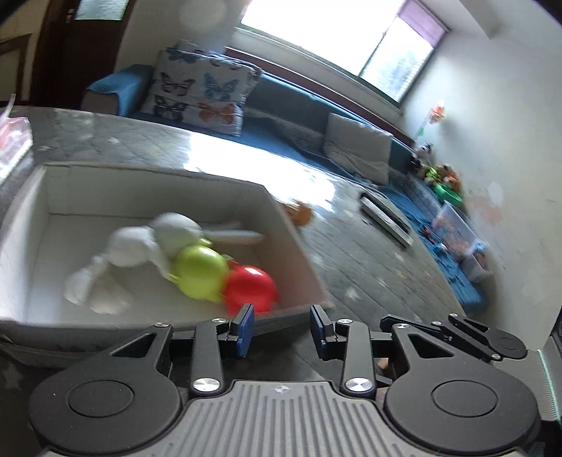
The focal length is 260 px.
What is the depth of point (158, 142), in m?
0.421
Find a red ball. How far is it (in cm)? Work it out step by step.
Pixel: (250, 287)
Edge pixels: (222, 290), (277, 288)
Span in the image = √((277 − 222)² + (290 − 288)²) = 55 px
Real span ≈ 5.2 cm
Depth = focal length × real span ÷ span in the image = 260 × 5.2 ÷ 55 = 24.6 cm
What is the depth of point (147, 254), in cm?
21.5
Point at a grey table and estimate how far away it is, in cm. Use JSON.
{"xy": [369, 267], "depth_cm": 43.4}
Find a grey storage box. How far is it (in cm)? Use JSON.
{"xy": [296, 244], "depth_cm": 27.2}
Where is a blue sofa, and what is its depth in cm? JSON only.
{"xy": [288, 102], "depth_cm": 167.8}
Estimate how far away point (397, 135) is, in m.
2.354
